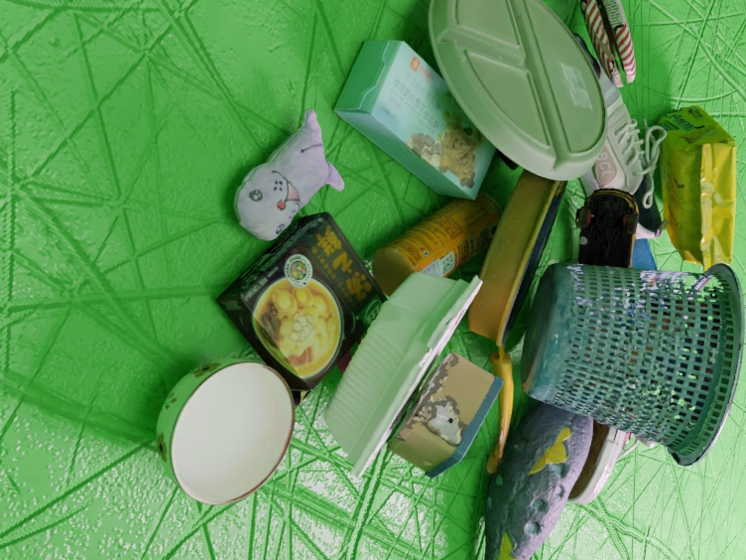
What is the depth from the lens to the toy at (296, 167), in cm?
75.0
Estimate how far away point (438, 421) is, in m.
0.83
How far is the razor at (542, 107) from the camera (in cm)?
98.3
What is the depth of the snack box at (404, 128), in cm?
84.8
